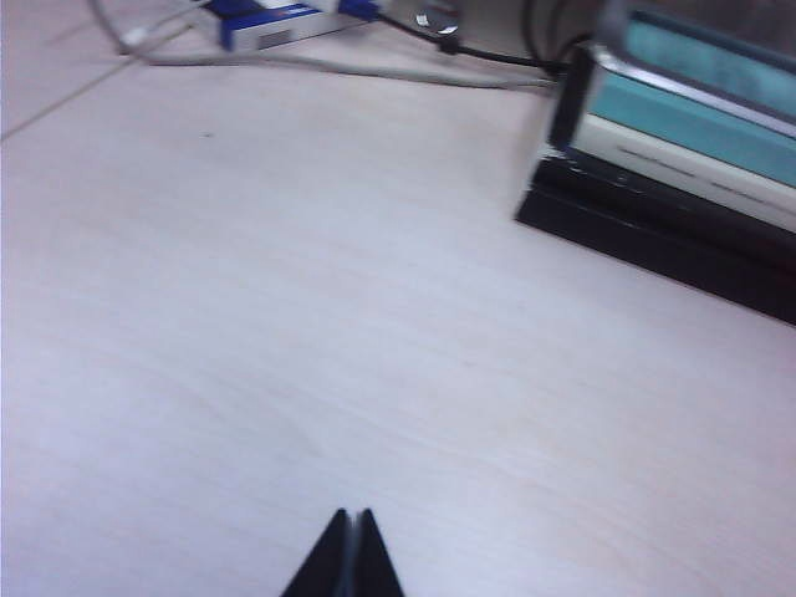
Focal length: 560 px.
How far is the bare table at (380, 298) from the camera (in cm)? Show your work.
Actual size ≈ 42.8 cm
Endpoints: (8, 298), (712, 298)
Size in the image = 712 - 8 = 704 px
Depth = focal length · actual size / size in the image = 560 · 42.8 / 704 = 34.0 cm
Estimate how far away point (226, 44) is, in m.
0.480
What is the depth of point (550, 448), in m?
0.289
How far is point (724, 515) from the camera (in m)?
0.285
